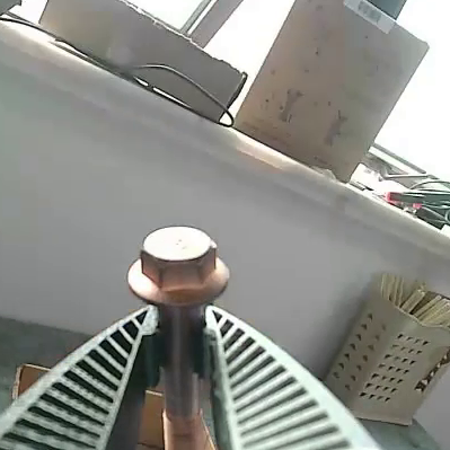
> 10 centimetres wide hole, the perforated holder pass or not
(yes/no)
no
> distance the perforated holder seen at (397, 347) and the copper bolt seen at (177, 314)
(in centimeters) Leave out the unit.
61.8
